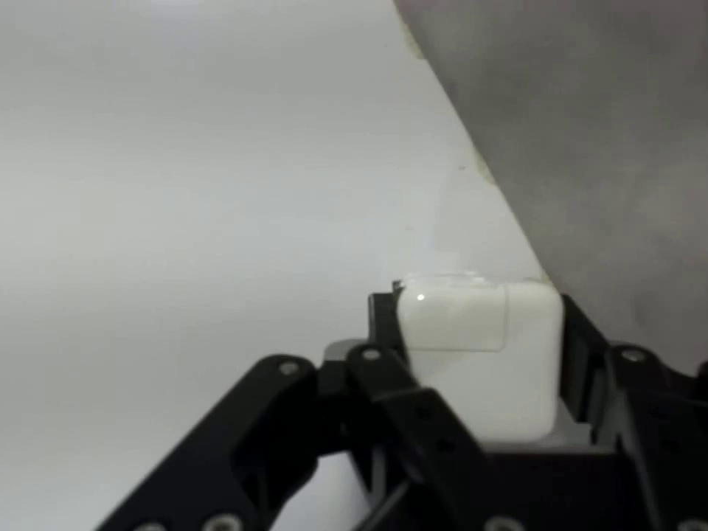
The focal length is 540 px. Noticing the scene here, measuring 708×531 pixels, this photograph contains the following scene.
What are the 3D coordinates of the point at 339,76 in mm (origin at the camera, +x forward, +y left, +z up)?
(197, 5, 69)

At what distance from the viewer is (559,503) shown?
8.3cm

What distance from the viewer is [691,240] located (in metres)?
0.212

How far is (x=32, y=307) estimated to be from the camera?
0.645 ft

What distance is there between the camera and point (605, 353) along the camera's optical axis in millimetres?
127

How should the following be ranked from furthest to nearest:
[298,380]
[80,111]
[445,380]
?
1. [80,111]
2. [445,380]
3. [298,380]

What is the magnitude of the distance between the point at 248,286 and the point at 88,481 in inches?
3.65

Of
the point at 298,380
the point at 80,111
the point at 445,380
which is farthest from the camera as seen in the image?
the point at 80,111

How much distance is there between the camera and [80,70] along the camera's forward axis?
0.627 feet

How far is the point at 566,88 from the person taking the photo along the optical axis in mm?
206

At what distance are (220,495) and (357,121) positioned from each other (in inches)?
5.76

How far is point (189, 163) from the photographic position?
0.196 metres

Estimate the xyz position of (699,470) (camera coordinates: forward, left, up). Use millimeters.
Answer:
(79, -52, -31)

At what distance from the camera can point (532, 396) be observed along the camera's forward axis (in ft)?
0.490

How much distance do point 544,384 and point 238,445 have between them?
0.299 ft

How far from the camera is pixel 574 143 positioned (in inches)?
8.16

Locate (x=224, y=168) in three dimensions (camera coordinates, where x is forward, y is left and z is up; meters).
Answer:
(0.197, 0.046, 0.035)

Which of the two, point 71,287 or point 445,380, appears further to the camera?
point 71,287

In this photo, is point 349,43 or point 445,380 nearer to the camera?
point 445,380

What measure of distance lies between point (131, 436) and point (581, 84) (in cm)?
21.5

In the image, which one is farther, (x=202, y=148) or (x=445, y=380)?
(x=202, y=148)

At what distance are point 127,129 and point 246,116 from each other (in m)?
0.041
